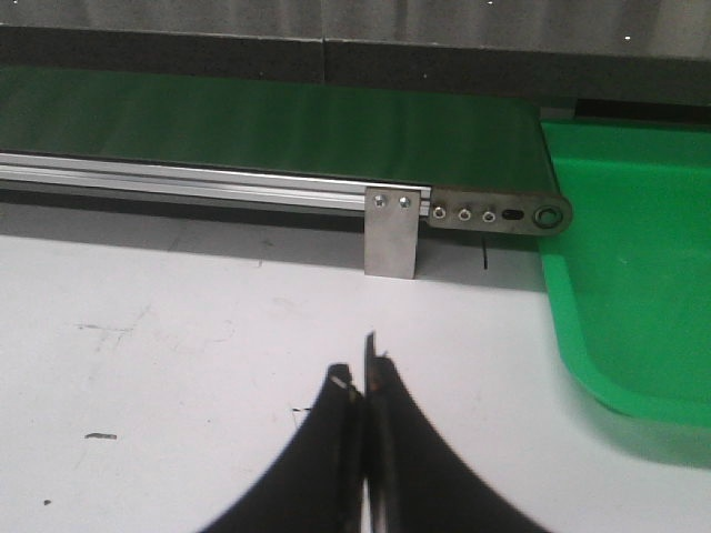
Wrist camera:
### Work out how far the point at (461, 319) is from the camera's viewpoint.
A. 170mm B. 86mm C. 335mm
C

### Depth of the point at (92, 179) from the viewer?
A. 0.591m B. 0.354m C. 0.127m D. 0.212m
B

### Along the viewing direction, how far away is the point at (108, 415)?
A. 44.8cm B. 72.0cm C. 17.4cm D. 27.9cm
D

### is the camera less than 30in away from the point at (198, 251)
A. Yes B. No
A

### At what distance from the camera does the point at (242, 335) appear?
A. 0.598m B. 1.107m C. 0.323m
C

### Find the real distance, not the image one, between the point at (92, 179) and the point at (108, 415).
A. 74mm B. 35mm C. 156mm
C

